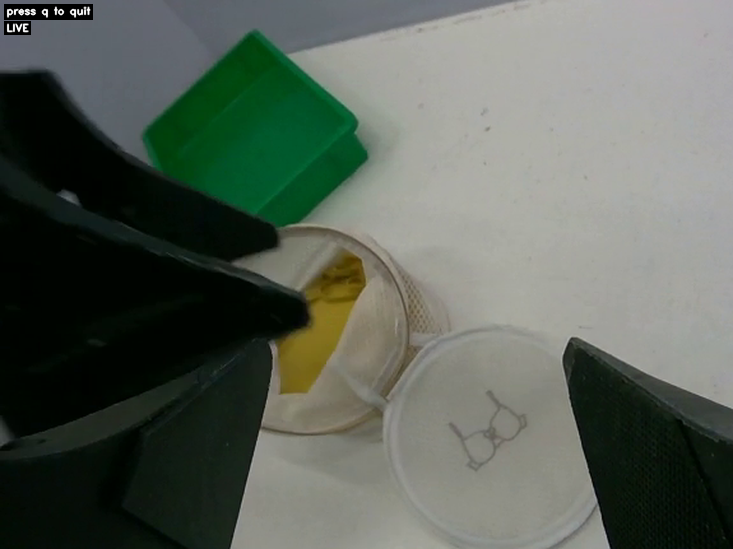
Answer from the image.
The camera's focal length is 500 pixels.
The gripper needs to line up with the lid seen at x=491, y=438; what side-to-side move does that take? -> 5.7 cm to the right
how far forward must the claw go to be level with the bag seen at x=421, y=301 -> About 17.3 cm
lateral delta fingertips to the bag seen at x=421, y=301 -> 0.4 cm to the right
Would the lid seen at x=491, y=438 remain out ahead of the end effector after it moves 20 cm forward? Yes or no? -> No
